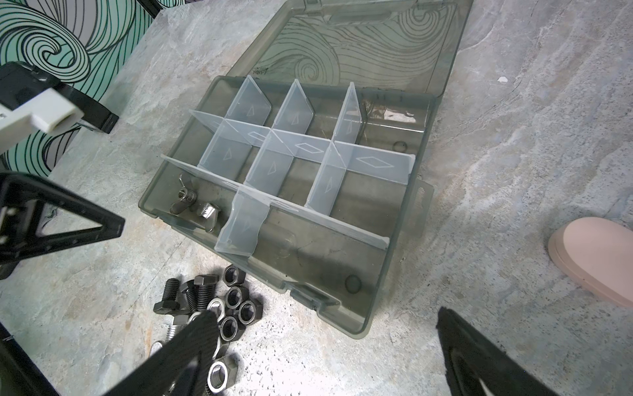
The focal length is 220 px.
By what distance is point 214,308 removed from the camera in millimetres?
238

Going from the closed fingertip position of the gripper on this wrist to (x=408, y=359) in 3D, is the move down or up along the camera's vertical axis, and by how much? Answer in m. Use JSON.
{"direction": "down", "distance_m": 0.072}

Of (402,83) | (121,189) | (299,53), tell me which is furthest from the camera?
(121,189)

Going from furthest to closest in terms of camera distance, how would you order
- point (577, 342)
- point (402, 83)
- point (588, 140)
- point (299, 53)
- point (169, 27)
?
point (169, 27), point (299, 53), point (402, 83), point (588, 140), point (577, 342)

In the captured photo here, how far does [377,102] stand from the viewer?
0.762 ft

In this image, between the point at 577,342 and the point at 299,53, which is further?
the point at 299,53

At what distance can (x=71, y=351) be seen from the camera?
28.9 centimetres

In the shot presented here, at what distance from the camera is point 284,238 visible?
24.6 centimetres

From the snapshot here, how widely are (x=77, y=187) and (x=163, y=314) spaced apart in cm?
36.8

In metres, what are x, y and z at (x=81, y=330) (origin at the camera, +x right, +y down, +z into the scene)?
(-0.324, 0.168, 0.296)

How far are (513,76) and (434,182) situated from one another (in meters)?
0.137

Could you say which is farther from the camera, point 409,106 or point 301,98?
point 301,98

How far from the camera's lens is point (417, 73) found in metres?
0.269

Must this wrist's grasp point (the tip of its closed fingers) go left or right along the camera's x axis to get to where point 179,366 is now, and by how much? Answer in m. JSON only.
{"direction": "left", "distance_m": 0.046}

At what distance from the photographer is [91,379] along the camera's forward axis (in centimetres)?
26.4

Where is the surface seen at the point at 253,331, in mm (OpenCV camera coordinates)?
(-72, 129, 224)

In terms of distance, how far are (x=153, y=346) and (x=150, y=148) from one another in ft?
0.989

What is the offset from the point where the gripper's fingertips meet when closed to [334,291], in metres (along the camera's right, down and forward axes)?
(0.010, 0.035, 0.116)

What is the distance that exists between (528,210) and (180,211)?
1.243 ft

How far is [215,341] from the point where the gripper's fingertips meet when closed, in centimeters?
4.7

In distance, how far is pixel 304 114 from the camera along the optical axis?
278 mm

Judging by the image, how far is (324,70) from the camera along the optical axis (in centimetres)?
32.2

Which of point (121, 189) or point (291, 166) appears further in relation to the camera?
point (121, 189)

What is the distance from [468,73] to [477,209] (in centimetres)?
15.1

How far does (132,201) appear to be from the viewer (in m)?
0.359

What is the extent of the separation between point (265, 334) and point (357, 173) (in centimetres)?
18.0

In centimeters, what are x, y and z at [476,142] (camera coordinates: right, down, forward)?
(14.9, -4.8, 22.0)
